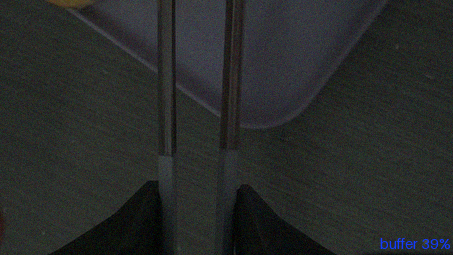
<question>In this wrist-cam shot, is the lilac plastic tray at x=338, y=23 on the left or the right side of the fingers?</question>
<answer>right</answer>
